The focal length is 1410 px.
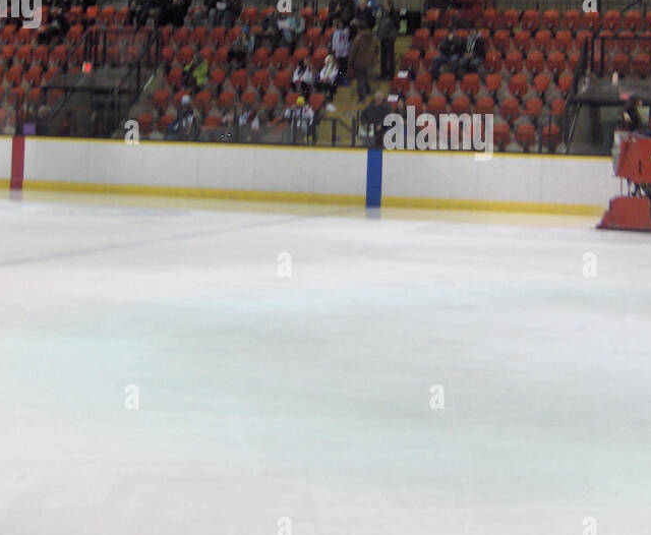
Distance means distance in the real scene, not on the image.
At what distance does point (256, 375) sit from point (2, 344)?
1.68 m

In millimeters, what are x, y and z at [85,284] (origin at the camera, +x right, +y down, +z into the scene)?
(-1762, 118, 10616)

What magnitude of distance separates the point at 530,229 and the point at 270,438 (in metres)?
10.5

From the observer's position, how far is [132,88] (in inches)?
830

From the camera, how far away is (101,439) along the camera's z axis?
587cm

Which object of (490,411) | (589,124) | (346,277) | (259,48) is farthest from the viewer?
(259,48)

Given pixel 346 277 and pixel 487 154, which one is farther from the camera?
pixel 487 154

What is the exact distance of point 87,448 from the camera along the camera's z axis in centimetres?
574

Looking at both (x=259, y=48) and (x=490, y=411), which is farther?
(x=259, y=48)

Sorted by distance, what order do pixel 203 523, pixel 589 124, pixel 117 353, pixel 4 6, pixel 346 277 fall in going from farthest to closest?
pixel 4 6, pixel 589 124, pixel 346 277, pixel 117 353, pixel 203 523

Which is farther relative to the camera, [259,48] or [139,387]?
[259,48]

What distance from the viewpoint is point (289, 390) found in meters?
6.88

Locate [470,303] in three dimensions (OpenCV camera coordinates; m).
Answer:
(1.02, 0.25, 9.89)

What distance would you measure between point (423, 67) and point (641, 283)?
1067 centimetres

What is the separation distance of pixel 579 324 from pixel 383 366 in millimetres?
1986

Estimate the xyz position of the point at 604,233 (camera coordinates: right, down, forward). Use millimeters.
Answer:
(3101, -373, 15503)

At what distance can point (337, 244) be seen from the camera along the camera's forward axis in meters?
13.8

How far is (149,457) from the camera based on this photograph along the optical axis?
5580 mm

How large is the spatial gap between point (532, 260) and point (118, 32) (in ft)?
36.6

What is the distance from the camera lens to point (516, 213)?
59.5 feet

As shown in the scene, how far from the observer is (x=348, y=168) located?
19.1 metres

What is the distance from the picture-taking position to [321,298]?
32.9ft

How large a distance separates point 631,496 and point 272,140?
14.8 meters
